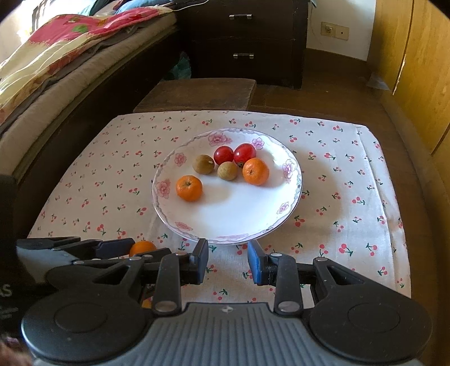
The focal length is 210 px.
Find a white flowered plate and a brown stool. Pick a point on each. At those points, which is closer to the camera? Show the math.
White flowered plate: pixel (225, 225), depth ≈ 24.3 cm
Brown stool: pixel (197, 93), depth ≈ 45.1 cm
Depths: 24.3 < 45.1
Closer: white flowered plate
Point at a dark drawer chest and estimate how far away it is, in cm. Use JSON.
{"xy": [247, 42], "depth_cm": 73.8}
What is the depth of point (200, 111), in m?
0.399
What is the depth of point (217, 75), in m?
0.903
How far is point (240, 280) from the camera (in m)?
0.210
